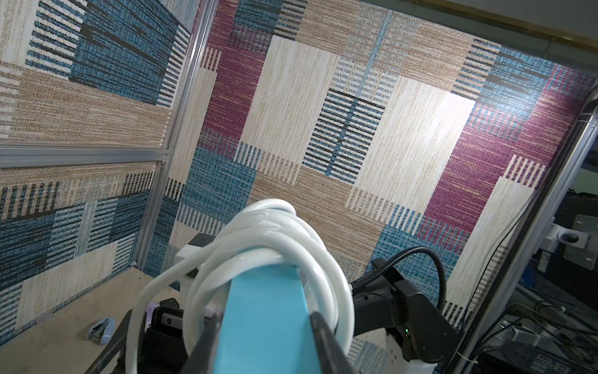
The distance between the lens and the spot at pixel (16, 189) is 37.3 cm.
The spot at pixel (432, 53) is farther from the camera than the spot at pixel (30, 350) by 25.9 cm.
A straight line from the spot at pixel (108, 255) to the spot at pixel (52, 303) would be 15.9 cm long.
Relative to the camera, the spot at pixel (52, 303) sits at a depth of 52.4 cm.
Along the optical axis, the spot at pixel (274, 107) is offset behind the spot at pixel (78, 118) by 28.9 cm.
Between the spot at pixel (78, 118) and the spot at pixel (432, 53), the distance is 83.9 cm.
